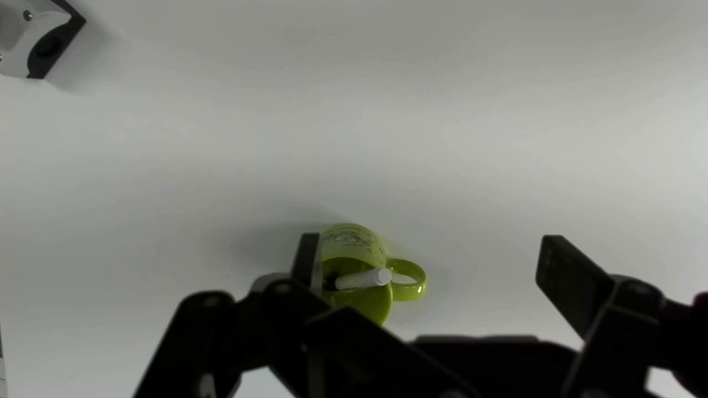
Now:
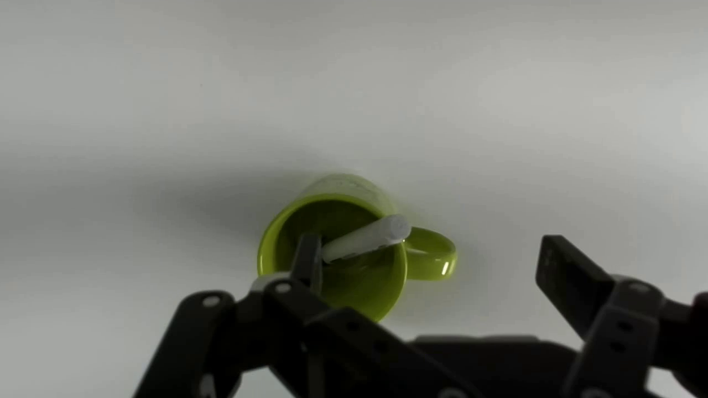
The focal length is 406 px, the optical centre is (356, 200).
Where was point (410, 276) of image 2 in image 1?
[394, 300]
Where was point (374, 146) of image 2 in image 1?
[368, 203]
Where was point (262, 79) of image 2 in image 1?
[285, 161]
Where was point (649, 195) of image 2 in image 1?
[565, 228]
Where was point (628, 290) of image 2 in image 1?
on the gripper
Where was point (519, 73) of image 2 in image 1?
[467, 148]
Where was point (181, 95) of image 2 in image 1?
[227, 175]
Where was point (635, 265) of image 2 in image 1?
hidden
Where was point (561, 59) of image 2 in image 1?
[496, 137]
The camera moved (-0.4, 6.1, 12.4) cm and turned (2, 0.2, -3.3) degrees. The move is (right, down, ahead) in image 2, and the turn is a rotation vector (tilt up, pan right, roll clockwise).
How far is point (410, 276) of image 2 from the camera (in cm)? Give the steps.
Same point in image 1: (394, 300)
Lens distortion: small
Without the rotation = (394, 300) rotated by (-2, -0.2, 3.3) degrees = (387, 317)
Parallax in y = 317 - 276 = 41 px
Pixels from centre = 317 - 200 = 117 px
Depth = (focal length * move down - pixels from centre * move ahead) / parallax = (406 * 6.1 - 117 * 12.4) / 41 = (2476.6 - 1450.8) / 41 = 1025.8 / 41 = 25.0 cm
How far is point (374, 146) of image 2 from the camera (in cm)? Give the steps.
Same point in image 1: (368, 203)
Lens distortion: small
Without the rotation = (368, 203) rotated by (-2, -0.2, 3.3) degrees = (366, 218)
Parallax in y = 218 - 146 = 72 px
Pixels from centre = 218 - 200 = 18 px
Depth = (focal length * move down - pixels from centre * move ahead) / parallax = (406 * 6.1 - 18 * 12.4) / 72 = (2476.6 - 223.2) / 72 = 2253.4 / 72 = 31.3 cm
